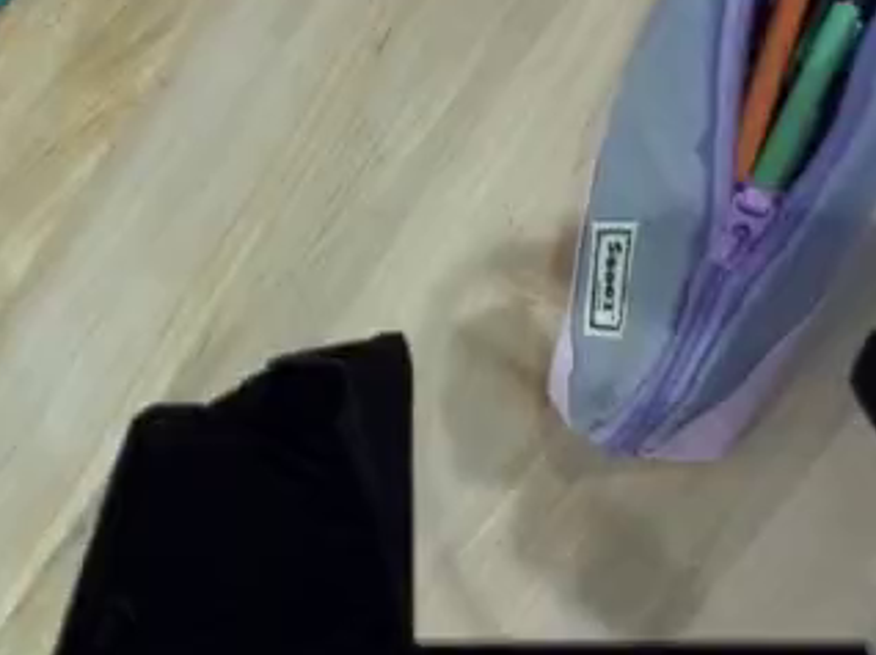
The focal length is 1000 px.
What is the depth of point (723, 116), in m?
0.290
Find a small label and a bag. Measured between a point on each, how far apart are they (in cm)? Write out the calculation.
Small label: at (612, 235), depth ≈ 32.1 cm
Bag: at (709, 251), depth ≈ 29.0 cm
Gap across the image ≈ 2.2 cm
Depth gap = 32.1 - 29.0 = 3.1 cm
Straight-line distance = √(gap across the image² + depth gap²) = √(2.2² + 3.1²) = 3.8 cm
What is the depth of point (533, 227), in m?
0.403
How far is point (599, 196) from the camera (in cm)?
32.7
